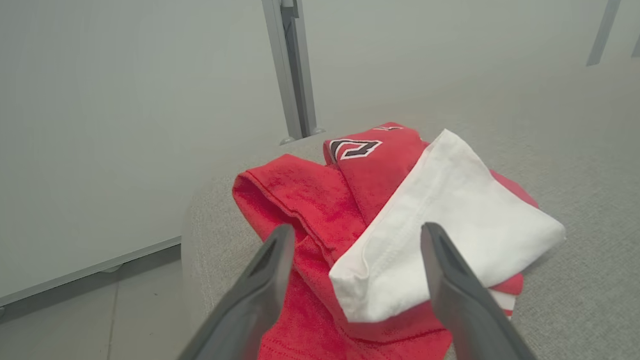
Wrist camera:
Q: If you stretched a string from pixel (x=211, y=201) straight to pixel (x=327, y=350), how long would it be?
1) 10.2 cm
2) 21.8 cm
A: 2) 21.8 cm
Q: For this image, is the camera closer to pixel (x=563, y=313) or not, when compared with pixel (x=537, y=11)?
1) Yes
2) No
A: 1) Yes
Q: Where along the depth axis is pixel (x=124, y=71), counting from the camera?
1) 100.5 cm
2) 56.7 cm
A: 2) 56.7 cm
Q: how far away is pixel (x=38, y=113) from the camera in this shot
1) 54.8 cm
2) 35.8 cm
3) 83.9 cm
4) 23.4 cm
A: 1) 54.8 cm
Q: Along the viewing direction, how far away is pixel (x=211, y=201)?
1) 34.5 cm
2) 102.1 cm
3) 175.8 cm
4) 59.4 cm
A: 1) 34.5 cm
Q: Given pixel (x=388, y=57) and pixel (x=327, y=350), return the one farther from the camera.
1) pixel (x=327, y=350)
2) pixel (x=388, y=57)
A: 2) pixel (x=388, y=57)
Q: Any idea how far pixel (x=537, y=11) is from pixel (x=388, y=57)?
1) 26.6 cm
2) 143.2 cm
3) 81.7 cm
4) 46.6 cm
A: 4) 46.6 cm
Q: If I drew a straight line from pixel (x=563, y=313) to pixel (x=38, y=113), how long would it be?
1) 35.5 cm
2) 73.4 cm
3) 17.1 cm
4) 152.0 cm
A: 2) 73.4 cm
